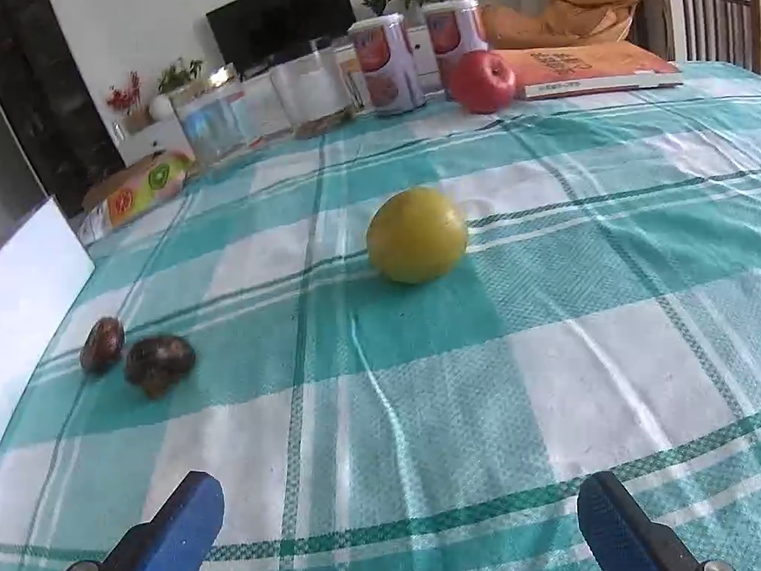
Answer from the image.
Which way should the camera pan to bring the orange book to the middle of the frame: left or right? right
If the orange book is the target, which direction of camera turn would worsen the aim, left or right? left
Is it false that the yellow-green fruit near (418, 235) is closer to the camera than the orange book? no
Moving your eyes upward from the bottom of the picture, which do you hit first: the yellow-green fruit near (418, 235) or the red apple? the yellow-green fruit
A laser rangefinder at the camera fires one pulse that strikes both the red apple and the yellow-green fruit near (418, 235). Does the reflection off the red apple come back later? yes
